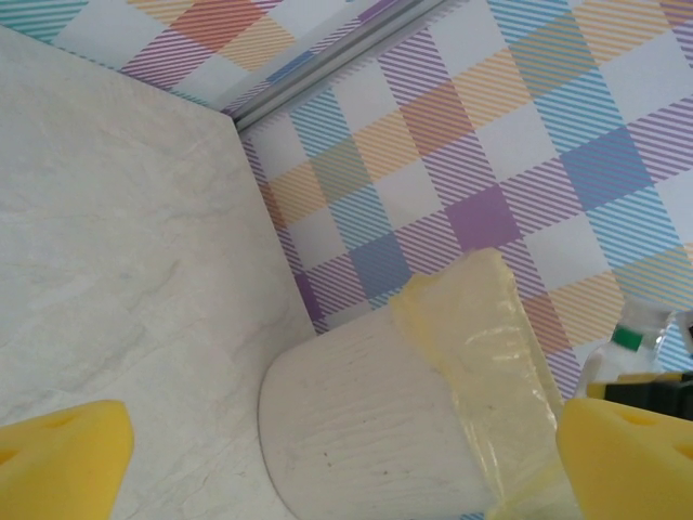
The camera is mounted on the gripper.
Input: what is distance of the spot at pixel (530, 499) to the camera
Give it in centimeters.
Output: Its depth is about 35.9 centimeters.
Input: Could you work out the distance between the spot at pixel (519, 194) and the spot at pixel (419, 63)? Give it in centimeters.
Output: They're about 25.3 centimeters apart.
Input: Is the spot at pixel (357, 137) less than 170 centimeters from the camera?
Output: Yes.
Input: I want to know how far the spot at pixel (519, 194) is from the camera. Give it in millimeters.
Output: 622 millimeters from the camera.
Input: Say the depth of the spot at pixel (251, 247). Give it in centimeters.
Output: It's about 60.9 centimeters away.
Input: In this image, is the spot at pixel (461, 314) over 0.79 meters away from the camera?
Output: No.
